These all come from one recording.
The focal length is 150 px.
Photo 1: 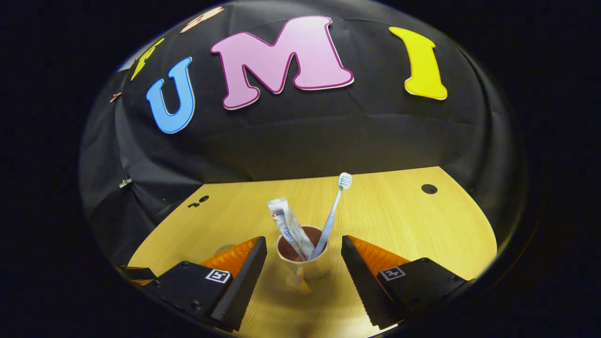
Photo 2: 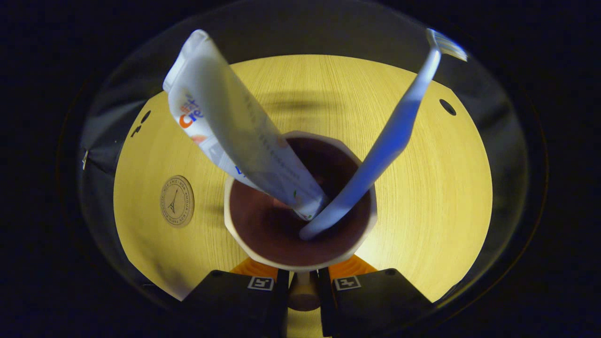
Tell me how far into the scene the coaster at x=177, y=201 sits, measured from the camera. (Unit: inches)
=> 6.7in
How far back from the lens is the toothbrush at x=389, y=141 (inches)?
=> 1.7in
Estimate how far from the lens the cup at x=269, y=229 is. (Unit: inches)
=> 3.8in
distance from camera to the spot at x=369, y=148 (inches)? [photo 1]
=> 16.0in
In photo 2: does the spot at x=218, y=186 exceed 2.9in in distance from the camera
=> yes
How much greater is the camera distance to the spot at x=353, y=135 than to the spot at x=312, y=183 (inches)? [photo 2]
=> 4.0in
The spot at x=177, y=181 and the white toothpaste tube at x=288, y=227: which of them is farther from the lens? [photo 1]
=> the spot at x=177, y=181
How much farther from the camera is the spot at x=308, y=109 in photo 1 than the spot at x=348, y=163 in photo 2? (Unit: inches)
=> 11.0in
